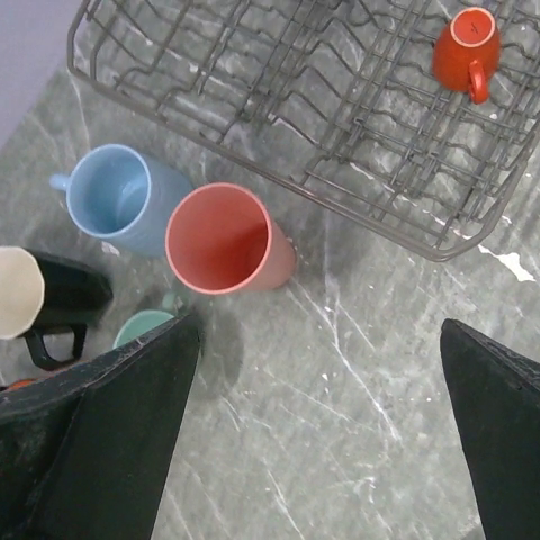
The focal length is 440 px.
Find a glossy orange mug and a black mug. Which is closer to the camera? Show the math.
Glossy orange mug: pixel (467, 47), depth ~ 38.6 cm
Black mug: pixel (29, 295), depth ~ 43.2 cm
Depths: 38.6 < 43.2
Answer: glossy orange mug
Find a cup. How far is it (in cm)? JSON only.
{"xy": [123, 194], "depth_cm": 49.4}
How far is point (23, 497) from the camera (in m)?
0.068
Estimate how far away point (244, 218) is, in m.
0.414
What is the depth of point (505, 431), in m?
0.102
